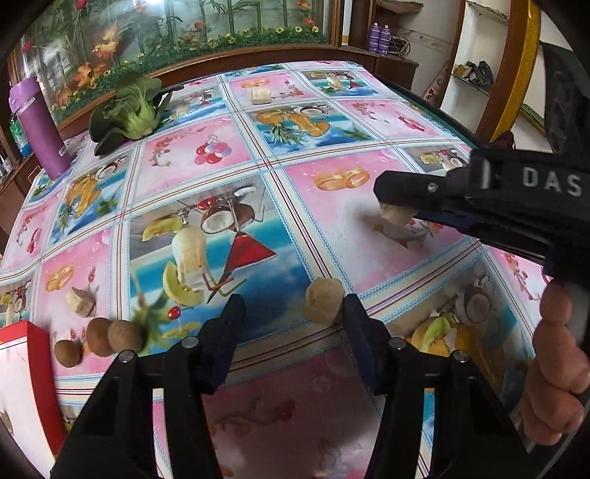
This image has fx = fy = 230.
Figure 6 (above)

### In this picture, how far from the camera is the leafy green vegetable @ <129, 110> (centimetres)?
Approximately 20.4 centimetres

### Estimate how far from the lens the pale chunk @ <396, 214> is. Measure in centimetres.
Approximately 11.8 centimetres

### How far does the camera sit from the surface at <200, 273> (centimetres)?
Approximately 14.0 centimetres

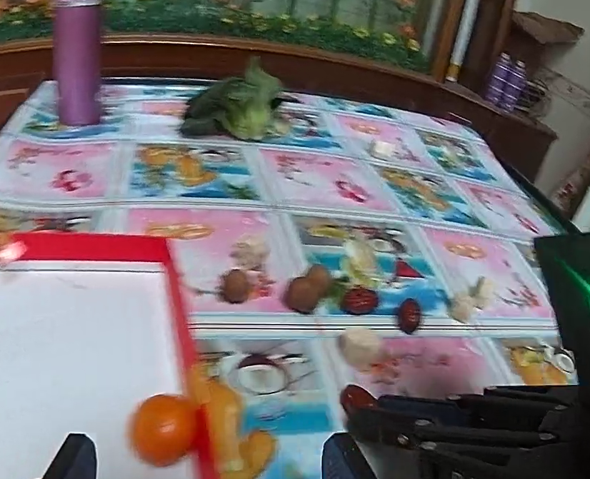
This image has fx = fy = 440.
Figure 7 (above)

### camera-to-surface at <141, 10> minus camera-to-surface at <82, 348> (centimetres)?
Approximately 99.6 centimetres

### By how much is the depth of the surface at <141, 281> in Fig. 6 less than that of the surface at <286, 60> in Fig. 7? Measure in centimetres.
122.7 centimetres

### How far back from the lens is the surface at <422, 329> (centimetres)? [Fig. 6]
Approximately 11.9 centimetres

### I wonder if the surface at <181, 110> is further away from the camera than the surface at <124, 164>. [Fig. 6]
Yes

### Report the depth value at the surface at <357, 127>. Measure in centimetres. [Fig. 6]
Approximately 25.4 centimetres

